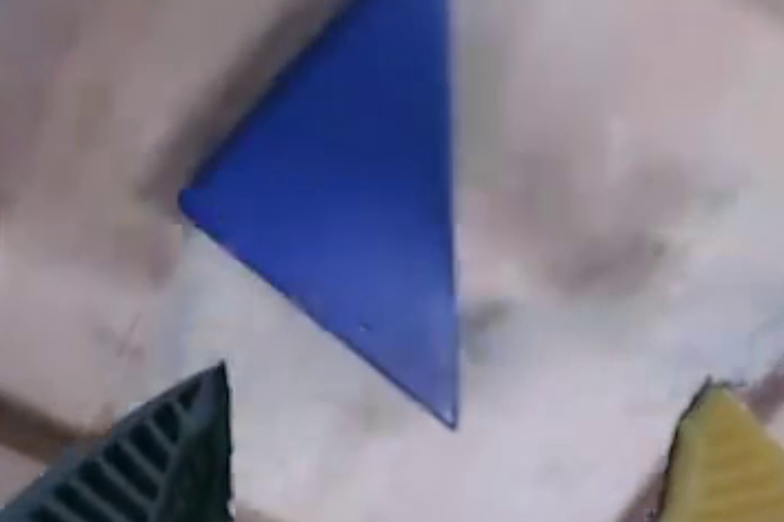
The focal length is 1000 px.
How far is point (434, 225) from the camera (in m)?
0.137
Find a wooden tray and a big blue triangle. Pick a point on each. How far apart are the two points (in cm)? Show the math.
Wooden tray: pixel (25, 358), depth ≈ 14.5 cm
Big blue triangle: pixel (343, 169), depth ≈ 13.4 cm
Gap across the image ≈ 5.3 cm
Depth gap = 14.5 - 13.4 = 1.1 cm
Straight-line distance = sqrt(gap across the image^2 + depth gap^2) = sqrt(5.3^2 + 1.1^2) = 5.4 cm
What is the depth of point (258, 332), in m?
0.145
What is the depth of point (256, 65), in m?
0.132
